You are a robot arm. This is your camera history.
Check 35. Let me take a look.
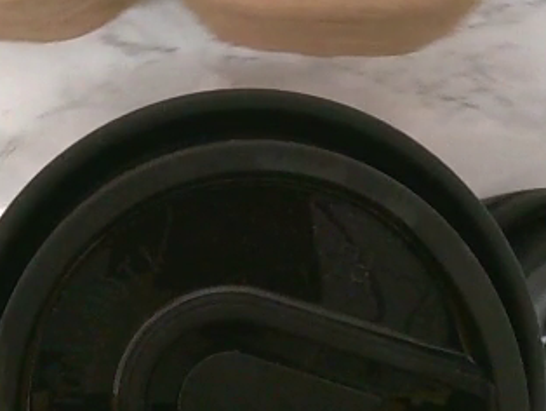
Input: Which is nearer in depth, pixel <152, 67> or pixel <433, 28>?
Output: pixel <433, 28>
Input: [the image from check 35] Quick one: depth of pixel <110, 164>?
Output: 9.6 cm
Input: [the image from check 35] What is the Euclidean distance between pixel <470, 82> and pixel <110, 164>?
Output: 19.1 cm
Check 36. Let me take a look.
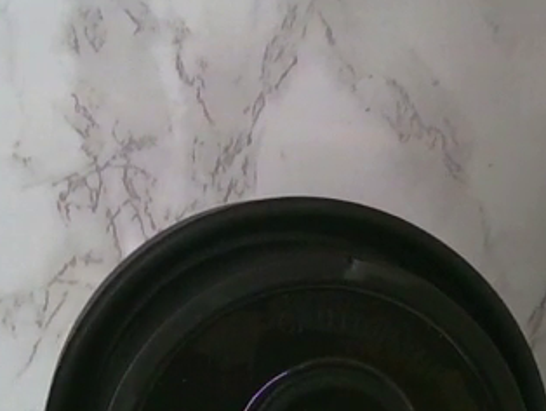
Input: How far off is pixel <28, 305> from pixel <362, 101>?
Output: 12.9 cm
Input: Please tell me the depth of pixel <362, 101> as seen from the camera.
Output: 23.6 cm
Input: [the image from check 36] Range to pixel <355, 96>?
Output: 23.6 cm
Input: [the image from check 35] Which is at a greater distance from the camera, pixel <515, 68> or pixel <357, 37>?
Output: pixel <515, 68>
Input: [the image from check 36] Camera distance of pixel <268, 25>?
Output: 23.0 cm
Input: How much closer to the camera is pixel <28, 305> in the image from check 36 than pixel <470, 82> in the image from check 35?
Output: 4.1 cm
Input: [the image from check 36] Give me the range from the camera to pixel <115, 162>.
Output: 22.0 cm
